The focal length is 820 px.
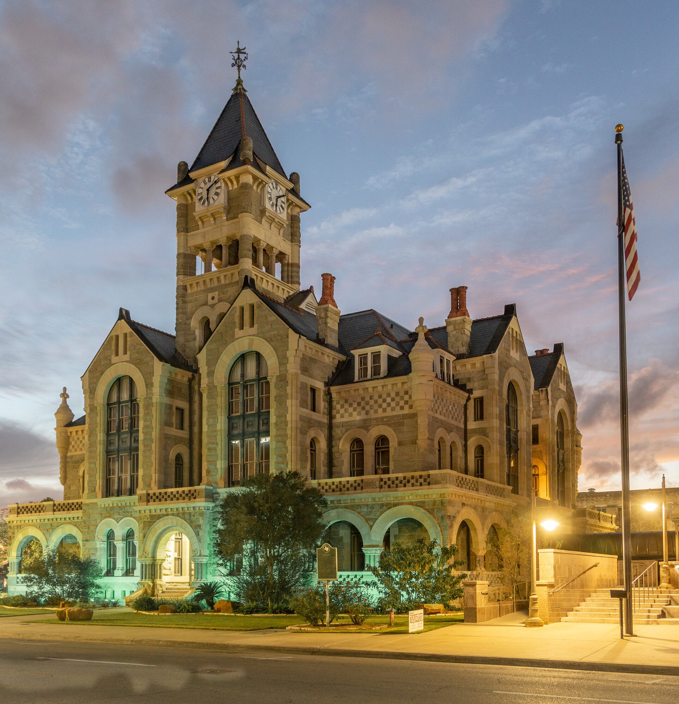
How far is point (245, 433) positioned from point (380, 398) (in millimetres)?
7848

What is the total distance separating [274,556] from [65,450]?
27208 mm

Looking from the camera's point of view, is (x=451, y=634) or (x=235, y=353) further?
(x=235, y=353)

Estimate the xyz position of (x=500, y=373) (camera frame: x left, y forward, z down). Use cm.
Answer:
(-925, 4715, 124)

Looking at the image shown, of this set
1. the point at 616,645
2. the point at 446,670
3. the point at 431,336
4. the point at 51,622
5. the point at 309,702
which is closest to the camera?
the point at 309,702

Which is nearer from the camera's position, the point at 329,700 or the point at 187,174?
the point at 329,700

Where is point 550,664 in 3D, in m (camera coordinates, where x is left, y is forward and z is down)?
(-4.54, 17.69, 6.73)

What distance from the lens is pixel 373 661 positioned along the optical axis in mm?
18941

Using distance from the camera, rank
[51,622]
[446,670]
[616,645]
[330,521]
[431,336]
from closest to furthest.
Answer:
1. [446,670]
2. [616,645]
3. [51,622]
4. [330,521]
5. [431,336]

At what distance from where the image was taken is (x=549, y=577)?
27672 mm

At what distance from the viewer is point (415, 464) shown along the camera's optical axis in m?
41.7

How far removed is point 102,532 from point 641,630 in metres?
33.4

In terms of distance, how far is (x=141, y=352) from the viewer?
49010mm

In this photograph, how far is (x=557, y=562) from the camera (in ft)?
92.5

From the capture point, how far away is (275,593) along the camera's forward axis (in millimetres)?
36126

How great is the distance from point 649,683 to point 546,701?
3.14 metres

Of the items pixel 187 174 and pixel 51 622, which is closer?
pixel 51 622

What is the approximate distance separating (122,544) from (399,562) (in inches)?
839

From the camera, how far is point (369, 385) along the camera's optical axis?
1731 inches

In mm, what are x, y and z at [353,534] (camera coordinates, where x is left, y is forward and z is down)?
(-721, 41932, 9305)

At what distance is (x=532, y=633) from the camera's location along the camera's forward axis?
23721 millimetres

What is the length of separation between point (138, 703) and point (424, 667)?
22.6 ft

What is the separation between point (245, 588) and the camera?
122 feet
